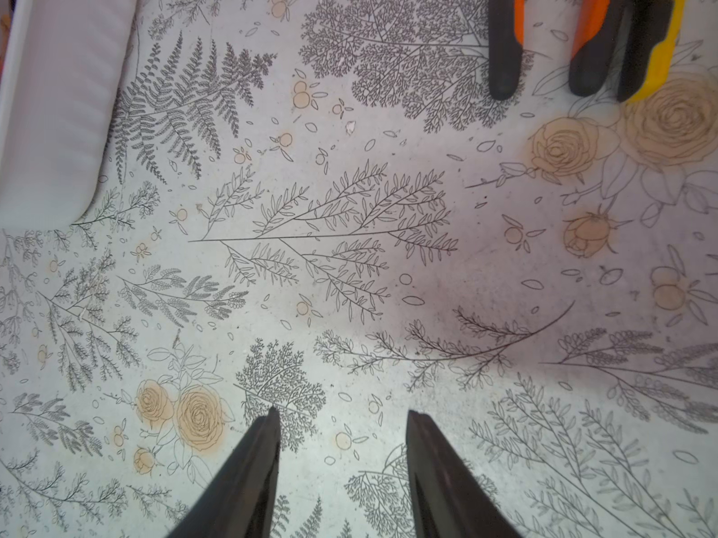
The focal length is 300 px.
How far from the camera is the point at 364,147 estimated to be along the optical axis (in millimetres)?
172

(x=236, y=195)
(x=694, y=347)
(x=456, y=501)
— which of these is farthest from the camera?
(x=236, y=195)

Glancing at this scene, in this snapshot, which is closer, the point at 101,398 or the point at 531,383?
the point at 531,383

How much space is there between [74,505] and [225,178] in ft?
0.85

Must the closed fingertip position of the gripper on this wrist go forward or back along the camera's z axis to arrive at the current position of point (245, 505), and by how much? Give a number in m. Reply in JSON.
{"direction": "back", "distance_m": 0.030}

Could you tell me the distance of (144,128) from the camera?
0.21 m

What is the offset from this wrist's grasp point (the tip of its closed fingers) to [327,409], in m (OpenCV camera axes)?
(-0.013, 0.025, 0.077)

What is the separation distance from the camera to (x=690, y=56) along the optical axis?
13.9 centimetres

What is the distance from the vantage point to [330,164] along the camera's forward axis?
17.7 centimetres

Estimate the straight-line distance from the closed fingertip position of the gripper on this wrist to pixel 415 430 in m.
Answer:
0.02

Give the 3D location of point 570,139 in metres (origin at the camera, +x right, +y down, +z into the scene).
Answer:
(0.099, -0.057, 0.149)

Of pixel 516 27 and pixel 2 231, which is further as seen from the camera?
pixel 2 231

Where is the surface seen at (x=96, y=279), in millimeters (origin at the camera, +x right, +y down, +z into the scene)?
(-201, 7, 219)

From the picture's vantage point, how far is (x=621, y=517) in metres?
0.14

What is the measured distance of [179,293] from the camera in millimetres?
200

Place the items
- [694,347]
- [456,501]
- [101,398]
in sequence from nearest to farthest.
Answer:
[456,501]
[694,347]
[101,398]

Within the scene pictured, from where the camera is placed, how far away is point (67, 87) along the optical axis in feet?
0.57

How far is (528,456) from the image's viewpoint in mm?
149

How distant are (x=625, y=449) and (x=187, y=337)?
0.786 feet

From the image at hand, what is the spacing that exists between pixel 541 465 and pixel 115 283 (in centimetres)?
28.5

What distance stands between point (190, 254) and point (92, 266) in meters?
0.10

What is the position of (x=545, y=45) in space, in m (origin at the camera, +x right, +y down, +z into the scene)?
(0.090, -0.102, 0.152)

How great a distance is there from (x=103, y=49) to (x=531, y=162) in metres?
0.27

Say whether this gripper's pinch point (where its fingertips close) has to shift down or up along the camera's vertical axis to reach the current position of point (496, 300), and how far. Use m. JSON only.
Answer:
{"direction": "up", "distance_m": 0.035}

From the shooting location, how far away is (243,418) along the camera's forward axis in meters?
0.19

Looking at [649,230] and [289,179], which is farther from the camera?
[289,179]

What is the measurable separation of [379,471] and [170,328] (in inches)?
6.22
